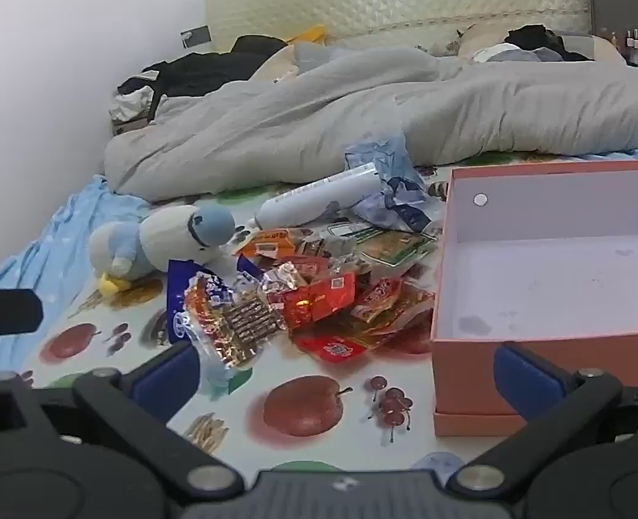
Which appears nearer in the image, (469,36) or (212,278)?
(212,278)

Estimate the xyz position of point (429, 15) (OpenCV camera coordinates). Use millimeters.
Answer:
(486, -1097, 1815)

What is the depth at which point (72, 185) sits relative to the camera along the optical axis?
1759 mm

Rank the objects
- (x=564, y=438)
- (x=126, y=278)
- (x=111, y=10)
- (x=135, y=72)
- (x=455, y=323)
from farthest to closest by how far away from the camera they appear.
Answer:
(x=135, y=72)
(x=111, y=10)
(x=126, y=278)
(x=455, y=323)
(x=564, y=438)

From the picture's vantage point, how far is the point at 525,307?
19.88 inches

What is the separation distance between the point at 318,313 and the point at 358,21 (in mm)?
1783

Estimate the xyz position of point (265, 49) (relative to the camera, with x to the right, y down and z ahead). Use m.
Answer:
(-0.225, -0.845, 1.712)

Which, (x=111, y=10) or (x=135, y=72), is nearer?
(x=111, y=10)

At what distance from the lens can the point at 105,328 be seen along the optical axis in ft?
2.138

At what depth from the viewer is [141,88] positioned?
2.010 metres

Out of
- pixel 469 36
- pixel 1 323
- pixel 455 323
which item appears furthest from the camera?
pixel 469 36

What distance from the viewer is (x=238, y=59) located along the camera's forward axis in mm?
1669

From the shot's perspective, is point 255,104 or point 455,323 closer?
point 455,323

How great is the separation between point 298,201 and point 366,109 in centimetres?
29.5

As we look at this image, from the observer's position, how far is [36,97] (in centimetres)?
152.1

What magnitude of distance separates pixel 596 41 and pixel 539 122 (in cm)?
107.5

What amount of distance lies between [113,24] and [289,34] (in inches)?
36.55

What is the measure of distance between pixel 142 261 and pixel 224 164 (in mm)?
324

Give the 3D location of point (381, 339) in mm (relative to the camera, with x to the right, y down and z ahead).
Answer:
(70, 90, 506)

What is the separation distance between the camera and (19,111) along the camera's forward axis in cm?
144.1

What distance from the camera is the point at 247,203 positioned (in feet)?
3.045

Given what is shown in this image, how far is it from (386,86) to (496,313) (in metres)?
0.654

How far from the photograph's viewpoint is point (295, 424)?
1.439ft
